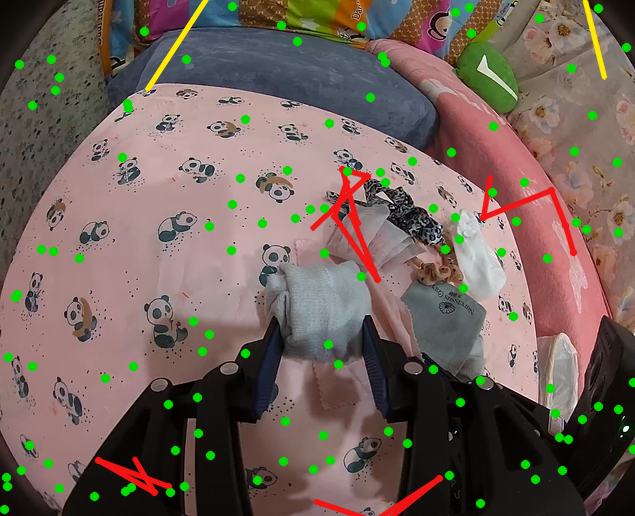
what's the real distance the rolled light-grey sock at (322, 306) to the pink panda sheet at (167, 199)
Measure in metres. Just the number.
0.156

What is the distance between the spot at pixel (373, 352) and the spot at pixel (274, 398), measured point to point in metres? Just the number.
0.082

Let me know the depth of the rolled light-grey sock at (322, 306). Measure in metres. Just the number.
0.109

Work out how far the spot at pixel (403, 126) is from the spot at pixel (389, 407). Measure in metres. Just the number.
0.622

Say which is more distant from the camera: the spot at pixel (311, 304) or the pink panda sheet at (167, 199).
pink panda sheet at (167, 199)

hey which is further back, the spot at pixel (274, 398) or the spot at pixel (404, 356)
spot at pixel (274, 398)

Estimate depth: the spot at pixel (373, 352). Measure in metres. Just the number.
0.092

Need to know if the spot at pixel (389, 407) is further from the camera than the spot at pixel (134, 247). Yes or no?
No

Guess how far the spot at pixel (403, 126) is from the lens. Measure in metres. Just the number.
0.521

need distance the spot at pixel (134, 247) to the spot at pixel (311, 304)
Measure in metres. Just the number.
0.142

